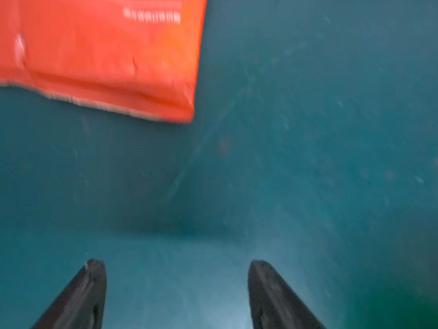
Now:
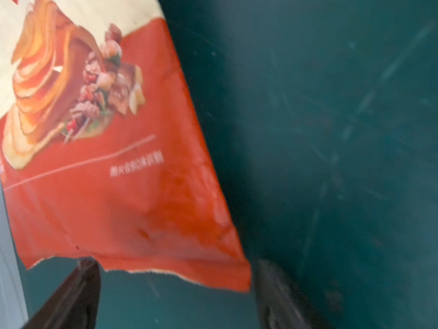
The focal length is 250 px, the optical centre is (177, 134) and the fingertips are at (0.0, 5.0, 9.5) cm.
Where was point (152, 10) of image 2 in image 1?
out of view
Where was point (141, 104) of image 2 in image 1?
out of view
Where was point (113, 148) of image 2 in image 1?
out of view
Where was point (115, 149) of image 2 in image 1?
out of view
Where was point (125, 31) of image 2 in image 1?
out of view
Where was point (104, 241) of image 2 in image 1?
[79, 61]
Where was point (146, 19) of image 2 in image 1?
out of view
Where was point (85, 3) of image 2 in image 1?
out of view
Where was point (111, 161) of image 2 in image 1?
[126, 4]
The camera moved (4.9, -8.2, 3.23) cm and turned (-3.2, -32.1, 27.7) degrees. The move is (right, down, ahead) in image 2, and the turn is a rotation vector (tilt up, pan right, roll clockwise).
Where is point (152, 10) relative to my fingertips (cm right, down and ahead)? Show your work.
Match in image 1: out of view, so can't triangulate
Depth ≈ 8.7 cm
Right of the camera ≈ -0.9 cm
Down from the camera ≈ -4.0 cm
From the fingertips = (right, down, depth) - fingertips = (-0.9, -4.0, 8.7) - (0.0, 5.0, 9.5) = (-0.9, -9.0, -0.8) cm
Between the fingers? no
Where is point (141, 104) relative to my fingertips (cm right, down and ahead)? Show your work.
Match in image 1: out of view, so can't triangulate
Depth ≈ 9.5 cm
Right of the camera = (x - centre x) · depth / focal length = (141 - 177) · 9.5 / 250 = -1.4 cm
Down from the camera = (y - centre y) · depth / focal length = (104 - 134) · 9.5 / 250 = -1.1 cm
From the fingertips = (right, down, depth) - fingertips = (-1.4, -1.1, 9.5) - (0.0, 5.0, 9.5) = (-1.4, -6.1, 0.0) cm
Between the fingers? no
